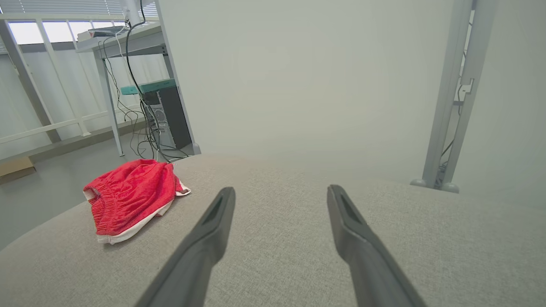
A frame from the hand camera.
Q1. the depth at the garment at (131,196)?
A1. 33.8 centimetres.

Q2. Distance, the garment at (131,196) to point (226,41)?
A2. 63.0 centimetres.

Q3. I'd like the distance from the camera to point (326,254).
A3. 23.3 centimetres.

Q4. Checking: how far is point (226,41) from my camera right now?
A4. 79.2 centimetres.

Q5. camera to point (338,280) distance pls
A5. 20.2 centimetres.

